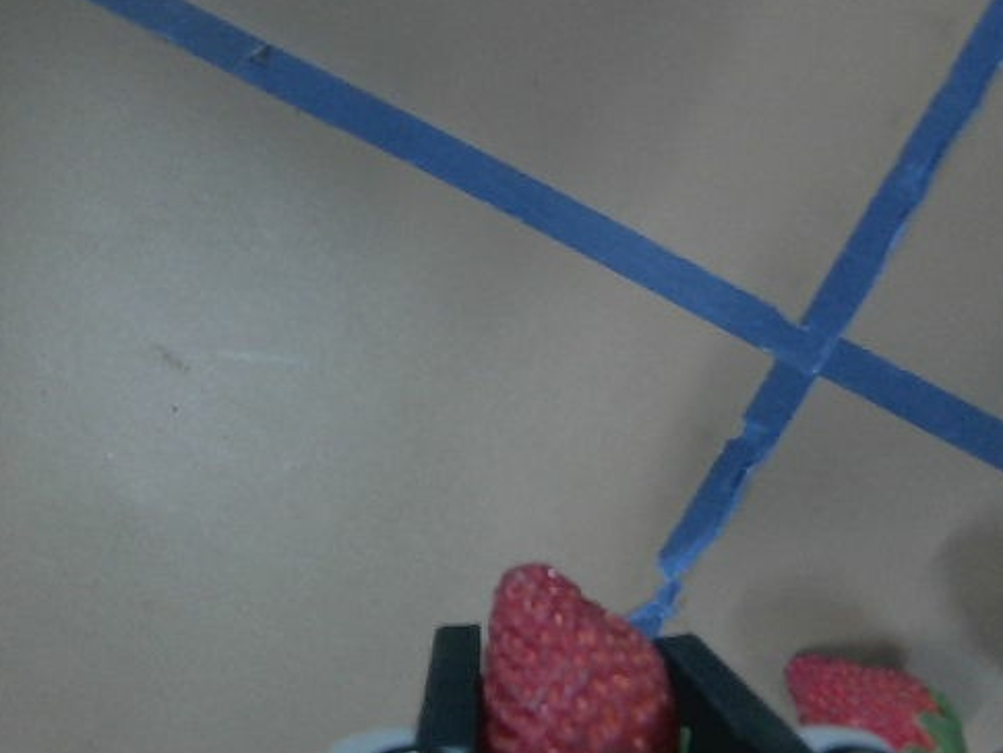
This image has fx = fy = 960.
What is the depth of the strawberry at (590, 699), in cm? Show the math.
Actual span ≈ 2.5 cm
Edges: (484, 699), (673, 699)
Span in the image = 673 - 484 = 189 px
Distance = focal length × actual span / span in the image = 960 × 2.5 / 189 = 12.7 cm
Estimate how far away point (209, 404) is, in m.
0.23
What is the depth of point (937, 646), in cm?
22.3
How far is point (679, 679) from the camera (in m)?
0.14
